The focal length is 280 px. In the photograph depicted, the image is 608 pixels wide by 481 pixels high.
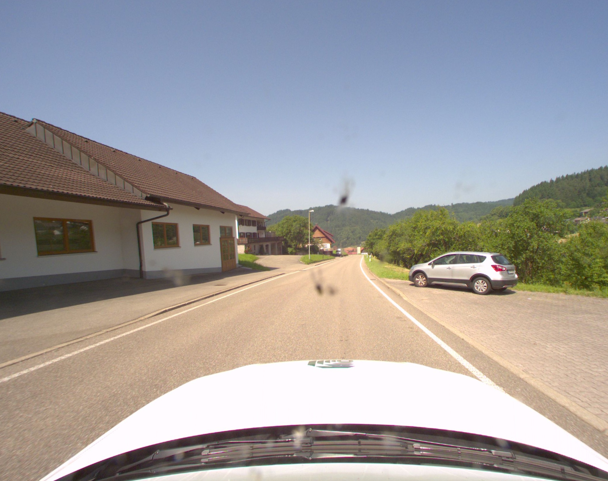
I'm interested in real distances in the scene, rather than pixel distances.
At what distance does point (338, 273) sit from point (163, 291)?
12981 millimetres

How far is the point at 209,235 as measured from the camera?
22.4 meters

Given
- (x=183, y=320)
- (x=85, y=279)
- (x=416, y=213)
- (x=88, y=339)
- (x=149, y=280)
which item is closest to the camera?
(x=88, y=339)

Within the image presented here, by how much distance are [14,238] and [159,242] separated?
6212 mm

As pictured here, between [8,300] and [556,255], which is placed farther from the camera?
[556,255]

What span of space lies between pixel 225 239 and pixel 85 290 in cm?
1347

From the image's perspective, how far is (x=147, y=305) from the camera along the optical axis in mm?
8766

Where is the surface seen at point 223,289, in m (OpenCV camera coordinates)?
(-3.48, 2.16, 12.53)

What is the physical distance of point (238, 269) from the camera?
26375mm

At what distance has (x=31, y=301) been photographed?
9303mm

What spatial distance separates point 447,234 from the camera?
21915 millimetres

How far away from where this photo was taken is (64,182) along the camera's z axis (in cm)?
1120

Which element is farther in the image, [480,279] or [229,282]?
[229,282]

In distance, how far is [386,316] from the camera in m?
6.69

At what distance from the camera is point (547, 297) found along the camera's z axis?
8806 millimetres

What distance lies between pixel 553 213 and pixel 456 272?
396 inches

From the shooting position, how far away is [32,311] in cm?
803

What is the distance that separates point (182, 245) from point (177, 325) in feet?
43.3

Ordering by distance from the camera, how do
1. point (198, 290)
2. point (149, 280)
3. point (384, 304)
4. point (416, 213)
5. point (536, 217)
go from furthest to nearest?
point (416, 213) > point (536, 217) > point (149, 280) > point (198, 290) > point (384, 304)

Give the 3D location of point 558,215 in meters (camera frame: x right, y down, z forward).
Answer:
(15.12, -1.47, 15.36)

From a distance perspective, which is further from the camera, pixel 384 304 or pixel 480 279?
pixel 480 279

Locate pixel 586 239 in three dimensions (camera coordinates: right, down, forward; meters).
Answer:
(16.65, -0.07, 15.05)

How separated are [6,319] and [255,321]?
599cm
